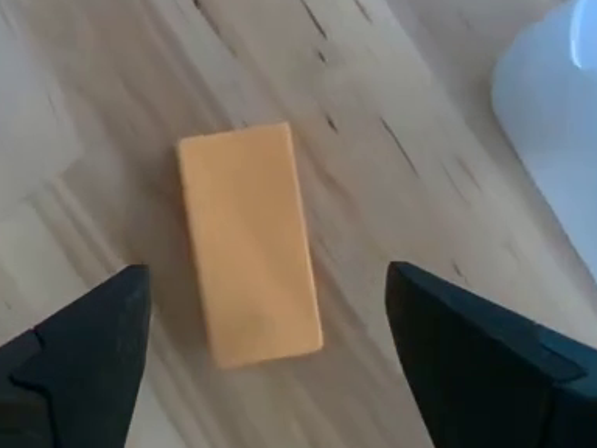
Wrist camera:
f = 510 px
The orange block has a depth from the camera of 0.132m.
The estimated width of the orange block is 0.030m.
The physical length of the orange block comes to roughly 0.061m.
